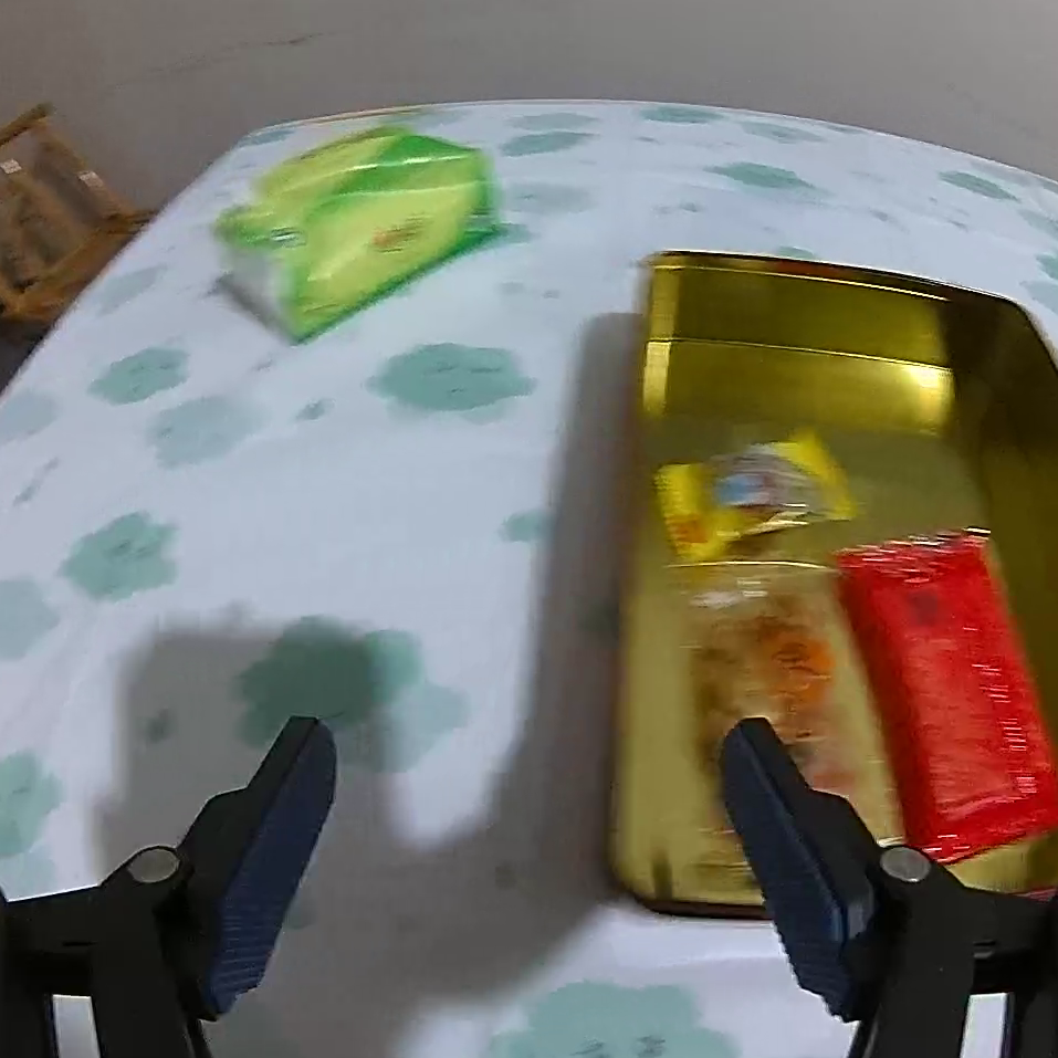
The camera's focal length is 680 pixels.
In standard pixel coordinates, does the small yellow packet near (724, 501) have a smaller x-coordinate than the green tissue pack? No
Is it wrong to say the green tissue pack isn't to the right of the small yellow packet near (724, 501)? No
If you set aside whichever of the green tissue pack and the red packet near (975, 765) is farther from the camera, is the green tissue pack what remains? No
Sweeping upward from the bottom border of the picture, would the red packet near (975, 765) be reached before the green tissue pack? Yes
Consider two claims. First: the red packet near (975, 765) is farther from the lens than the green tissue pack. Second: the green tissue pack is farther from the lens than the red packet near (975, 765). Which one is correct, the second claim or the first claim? The second claim
